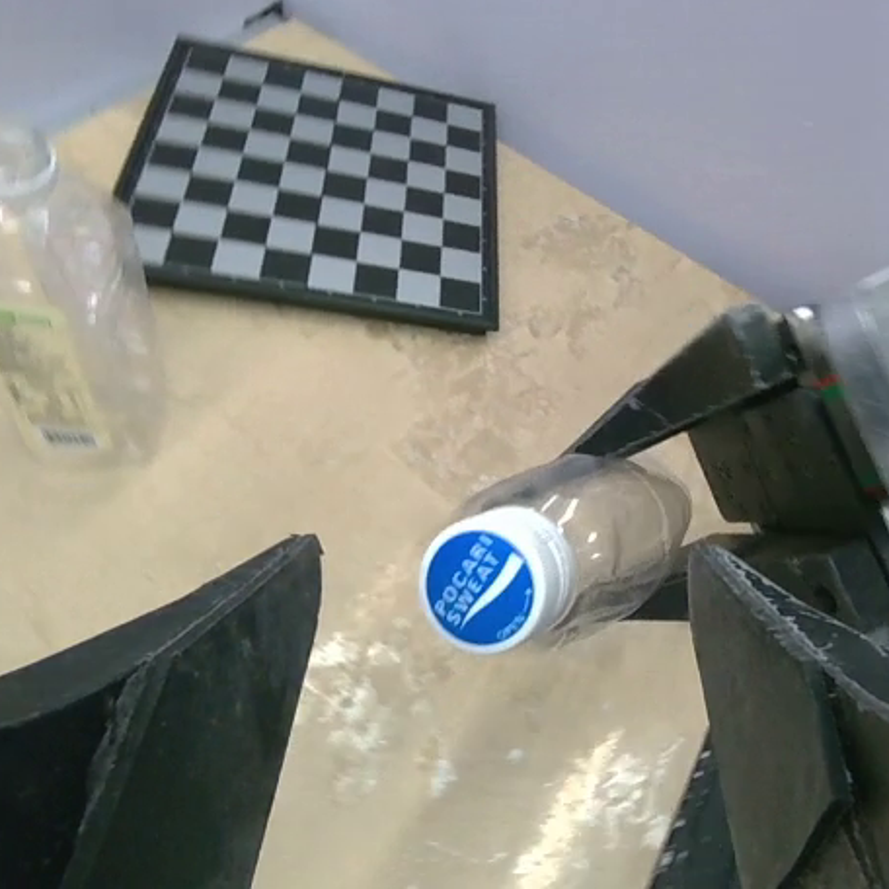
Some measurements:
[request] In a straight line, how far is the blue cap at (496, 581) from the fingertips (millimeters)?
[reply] about 15 millimeters
